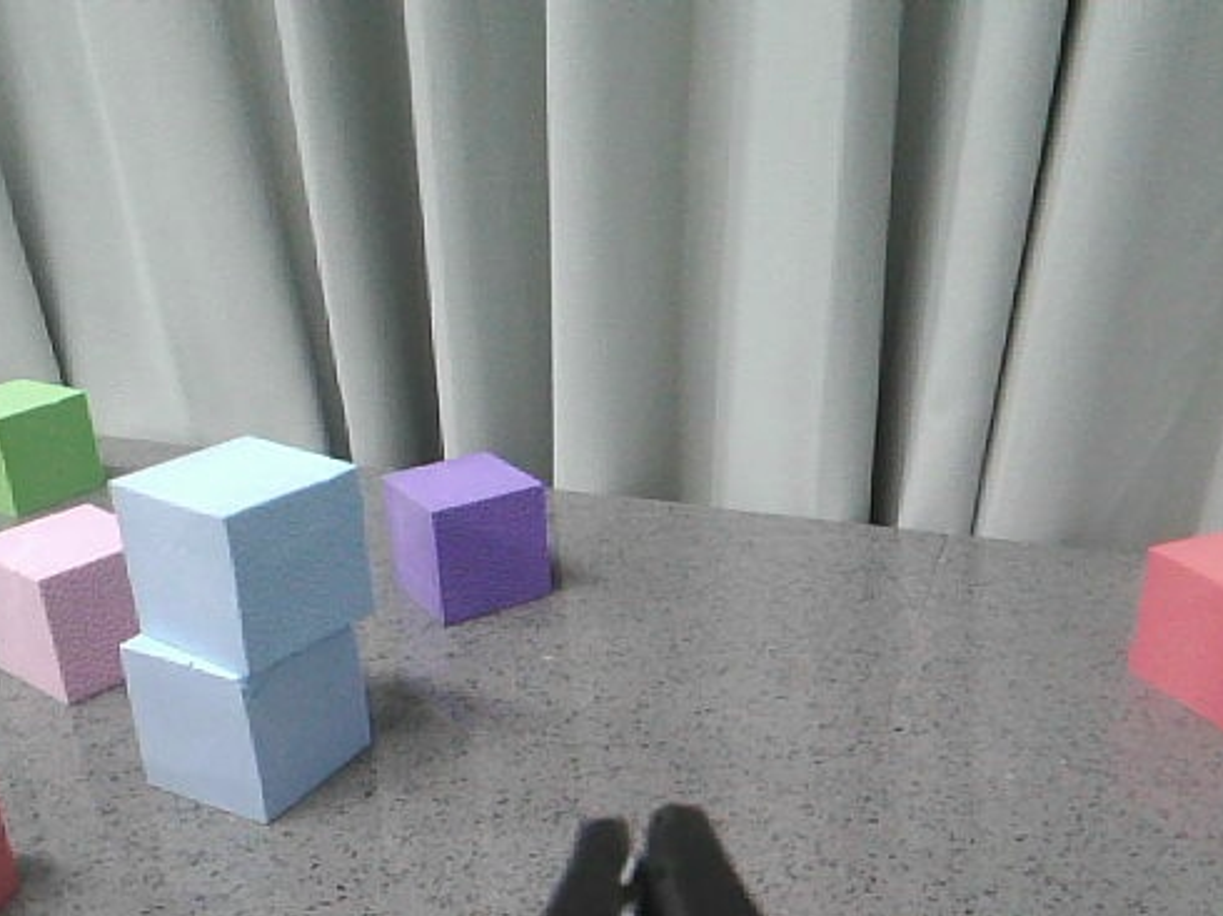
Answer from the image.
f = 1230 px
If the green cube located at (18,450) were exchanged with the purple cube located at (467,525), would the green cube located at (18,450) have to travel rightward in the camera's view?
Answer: yes
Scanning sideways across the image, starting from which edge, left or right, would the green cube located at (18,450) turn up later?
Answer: right
